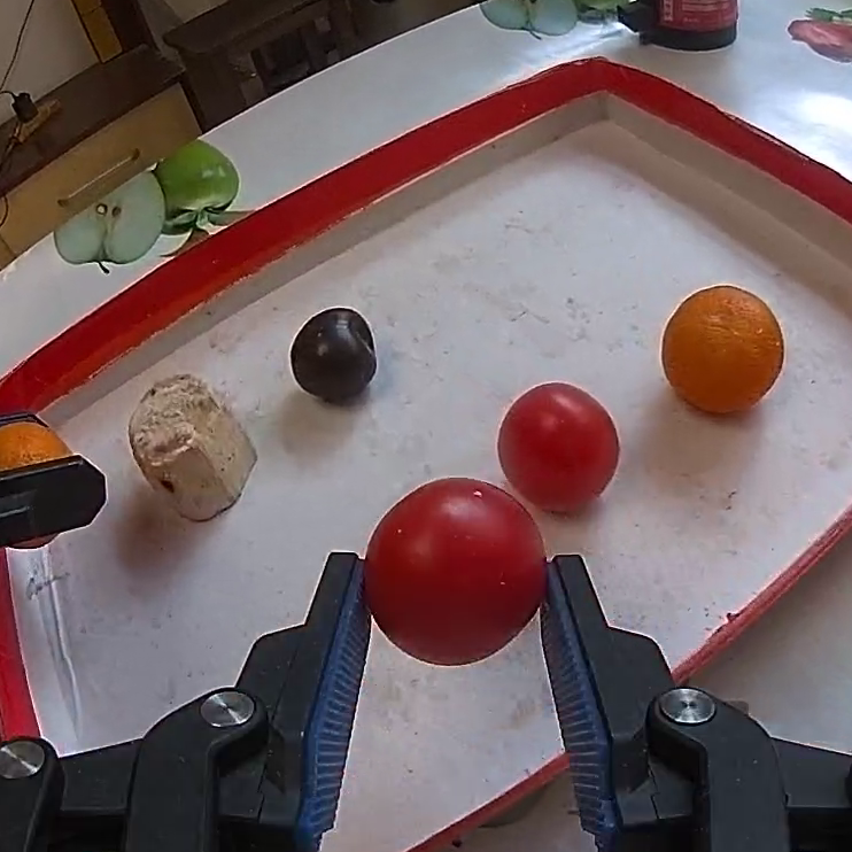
Prompt: A crop window is centered on the red tomato at (454, 573). To re-center it on the orange at (721, 345), which way should it slide, right or left?
Response: right

Prompt: In the horizontal range covered by the orange at (721, 345) and the red tomato at (454, 573), is the orange at (721, 345) at the left or right end?
Response: right

Prompt: In a top-to-bottom list of what's in the photo, would the red tomato at (454, 573) be placed ahead of the orange at (721, 345)?
Response: no

Prompt: Flicking between left and right images of a stereo camera here, which would appear to jump more: the orange at (721, 345) or the red tomato at (454, 573)?
Response: the red tomato

Prompt: If I tell someone to run a cable straight from the camera to one object, which needs less cable, the orange at (721, 345) or the red tomato at (454, 573)?
Response: the red tomato

